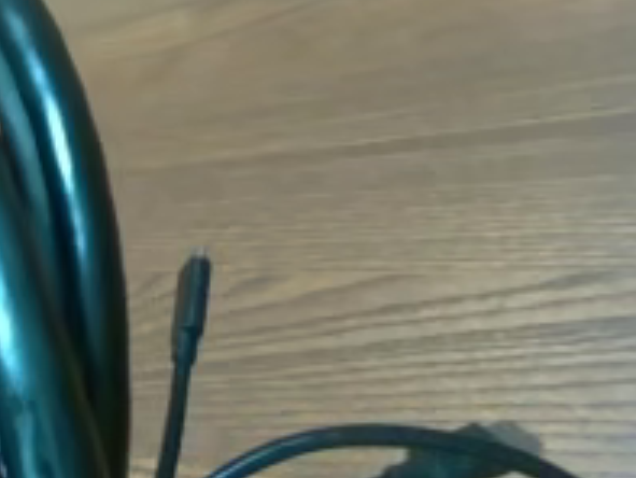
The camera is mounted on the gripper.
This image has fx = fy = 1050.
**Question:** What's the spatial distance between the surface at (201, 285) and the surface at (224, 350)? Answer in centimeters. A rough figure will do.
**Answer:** 4 cm

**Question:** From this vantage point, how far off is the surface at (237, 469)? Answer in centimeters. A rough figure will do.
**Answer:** 55 cm

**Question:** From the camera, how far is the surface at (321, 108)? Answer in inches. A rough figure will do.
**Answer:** 27 in

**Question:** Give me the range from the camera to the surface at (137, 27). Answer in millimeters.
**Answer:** 852 mm

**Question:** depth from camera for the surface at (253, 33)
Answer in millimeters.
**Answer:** 766 mm

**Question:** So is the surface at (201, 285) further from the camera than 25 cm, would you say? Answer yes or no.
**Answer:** Yes

